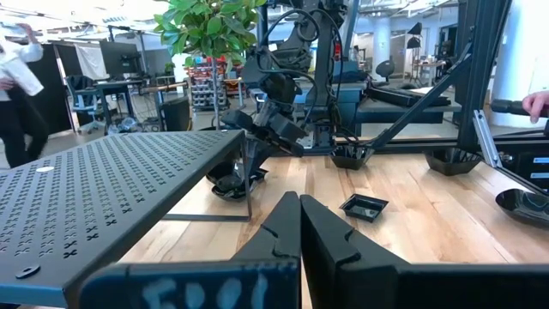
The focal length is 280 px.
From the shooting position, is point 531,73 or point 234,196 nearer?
point 234,196

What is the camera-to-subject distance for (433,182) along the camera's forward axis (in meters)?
0.549

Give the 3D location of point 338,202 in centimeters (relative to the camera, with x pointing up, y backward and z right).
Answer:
(-8.1, -50.1, 11.1)

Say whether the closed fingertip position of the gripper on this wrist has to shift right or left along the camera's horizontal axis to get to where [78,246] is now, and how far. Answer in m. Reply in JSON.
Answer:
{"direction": "left", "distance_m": 0.123}

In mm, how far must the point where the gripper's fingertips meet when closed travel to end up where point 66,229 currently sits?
162

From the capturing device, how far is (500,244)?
370mm

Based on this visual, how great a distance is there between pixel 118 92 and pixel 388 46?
339.6 cm

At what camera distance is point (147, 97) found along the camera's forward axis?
359.3 centimetres

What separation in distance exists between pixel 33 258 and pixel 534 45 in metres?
4.315

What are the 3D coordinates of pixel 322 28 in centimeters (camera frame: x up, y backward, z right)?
(29.2, -63.0, 10.5)

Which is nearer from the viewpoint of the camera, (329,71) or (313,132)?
(329,71)

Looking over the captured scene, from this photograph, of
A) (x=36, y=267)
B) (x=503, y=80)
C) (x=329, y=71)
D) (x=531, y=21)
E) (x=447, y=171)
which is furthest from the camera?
(x=503, y=80)

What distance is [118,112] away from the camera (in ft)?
11.354

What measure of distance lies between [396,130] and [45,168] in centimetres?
71.7

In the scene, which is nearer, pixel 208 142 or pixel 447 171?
pixel 208 142

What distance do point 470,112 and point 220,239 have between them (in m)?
0.672

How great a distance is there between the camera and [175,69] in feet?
12.989

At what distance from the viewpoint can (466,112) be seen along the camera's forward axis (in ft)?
2.274

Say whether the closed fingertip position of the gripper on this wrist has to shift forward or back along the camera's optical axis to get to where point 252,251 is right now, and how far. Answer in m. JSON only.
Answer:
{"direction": "back", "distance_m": 0.047}

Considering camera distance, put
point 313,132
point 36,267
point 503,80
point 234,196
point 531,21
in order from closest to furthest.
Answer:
point 36,267, point 234,196, point 313,132, point 531,21, point 503,80

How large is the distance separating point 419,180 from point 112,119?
12.308ft

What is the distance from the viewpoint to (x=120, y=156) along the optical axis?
0.327 m

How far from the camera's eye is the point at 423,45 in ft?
11.161

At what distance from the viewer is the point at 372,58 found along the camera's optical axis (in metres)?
3.568

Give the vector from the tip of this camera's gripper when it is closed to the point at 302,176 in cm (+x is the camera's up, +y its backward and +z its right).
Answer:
(-2.4, -50.0, 4.5)

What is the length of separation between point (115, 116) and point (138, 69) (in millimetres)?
678

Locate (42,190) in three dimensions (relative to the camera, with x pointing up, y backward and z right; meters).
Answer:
(-0.029, -0.242, -0.207)
